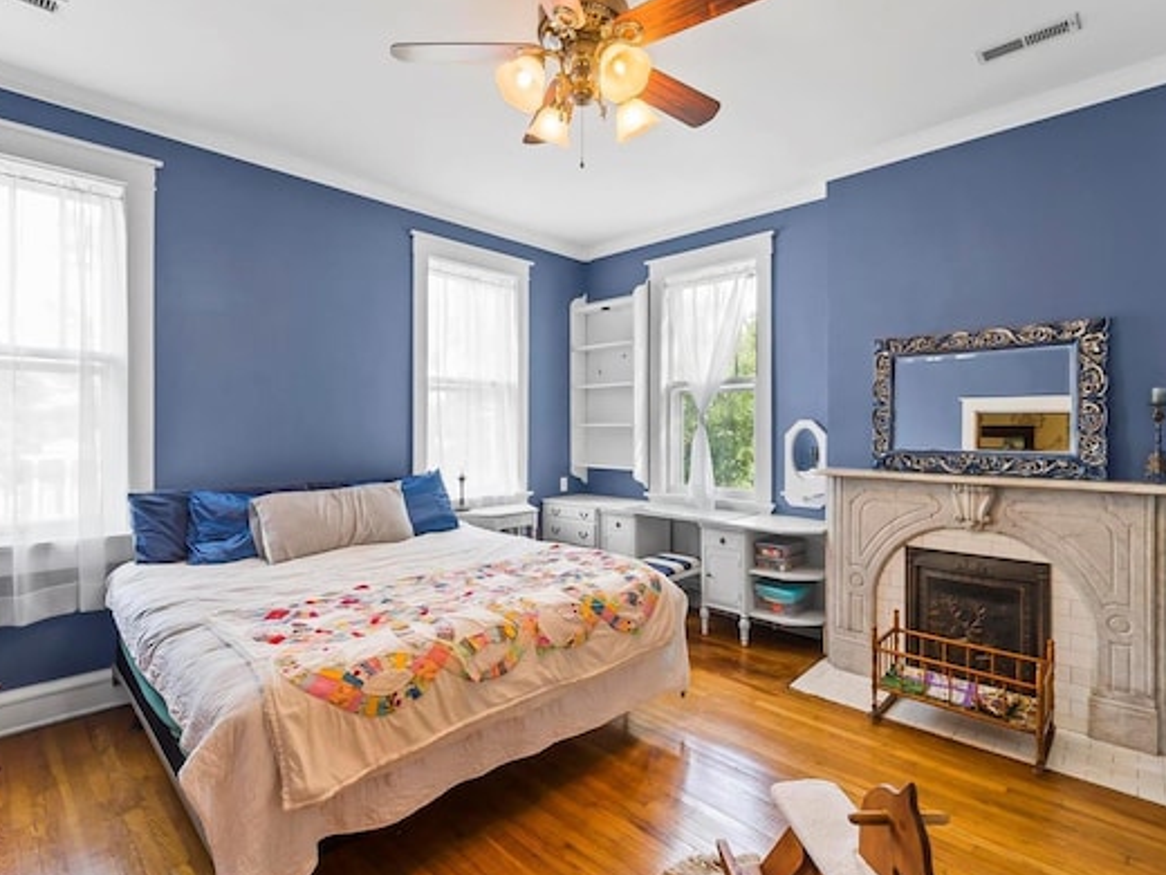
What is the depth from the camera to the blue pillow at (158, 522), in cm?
293.6
